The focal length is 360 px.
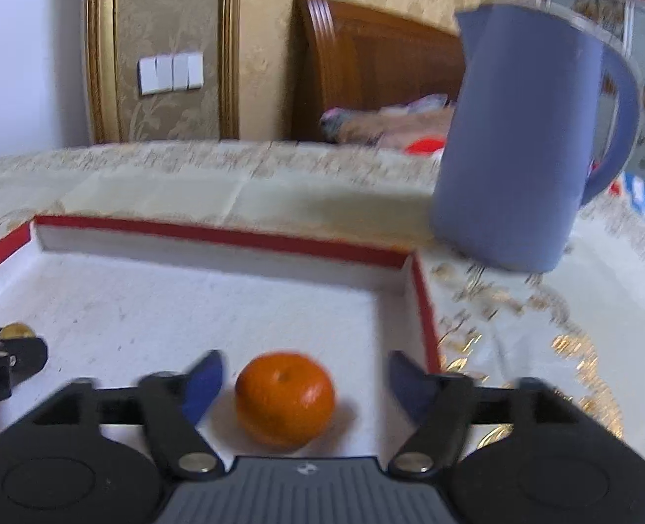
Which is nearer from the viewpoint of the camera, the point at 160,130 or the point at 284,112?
the point at 160,130

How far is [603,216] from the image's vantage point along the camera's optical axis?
1.439 ft

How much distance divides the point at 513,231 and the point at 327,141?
2.795 feet

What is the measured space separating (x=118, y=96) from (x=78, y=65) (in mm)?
158

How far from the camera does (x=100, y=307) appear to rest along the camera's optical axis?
0.697 ft

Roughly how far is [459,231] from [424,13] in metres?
1.542

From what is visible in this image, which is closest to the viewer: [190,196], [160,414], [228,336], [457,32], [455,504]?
[455,504]

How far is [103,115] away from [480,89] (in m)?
0.804

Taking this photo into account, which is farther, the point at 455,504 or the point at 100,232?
the point at 100,232

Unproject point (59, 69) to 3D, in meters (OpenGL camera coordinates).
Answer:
(-0.637, 0.478, -0.639)

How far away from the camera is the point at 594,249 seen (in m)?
0.345

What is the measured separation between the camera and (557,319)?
9.42 inches

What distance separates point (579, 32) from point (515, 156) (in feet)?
0.416

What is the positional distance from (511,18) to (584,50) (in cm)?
6.7

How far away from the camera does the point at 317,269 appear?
245 millimetres

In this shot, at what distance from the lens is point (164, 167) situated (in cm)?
43.5

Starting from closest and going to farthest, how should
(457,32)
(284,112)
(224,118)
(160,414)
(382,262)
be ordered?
1. (160,414)
2. (382,262)
3. (224,118)
4. (284,112)
5. (457,32)

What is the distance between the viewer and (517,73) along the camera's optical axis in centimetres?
23.2

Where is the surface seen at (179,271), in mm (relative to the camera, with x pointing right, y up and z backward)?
(-102, -7, -249)

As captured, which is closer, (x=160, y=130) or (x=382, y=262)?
(x=382, y=262)

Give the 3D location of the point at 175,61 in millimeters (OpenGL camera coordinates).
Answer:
(-361, 504, -772)

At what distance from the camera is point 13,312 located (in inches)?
7.66

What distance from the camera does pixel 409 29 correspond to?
1.234 metres
